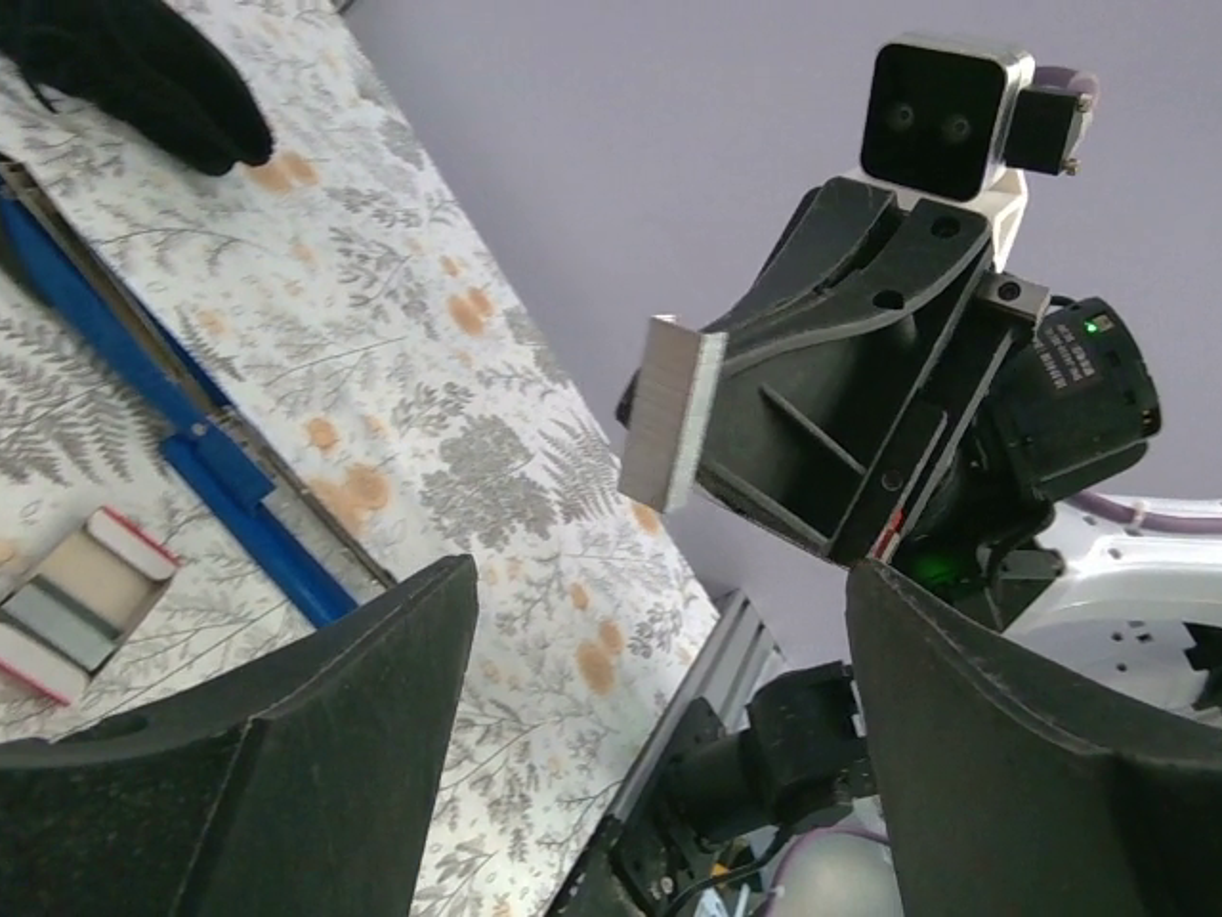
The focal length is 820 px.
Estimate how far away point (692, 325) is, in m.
0.806
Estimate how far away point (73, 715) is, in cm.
28.7
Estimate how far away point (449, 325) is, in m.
0.645
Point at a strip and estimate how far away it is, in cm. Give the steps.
Position in the image: (674, 411)
Opposite edges: (646, 505), (688, 329)
Size in the image = √((688 − 646)² + (505 − 329)²) = 181 px
Actual size ≈ 3.5 cm
Distance = focal length × actual size / size in the image = 820 × 3.5 / 181 = 15.9 cm
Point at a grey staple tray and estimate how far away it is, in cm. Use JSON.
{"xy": [67, 602], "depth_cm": 29.6}
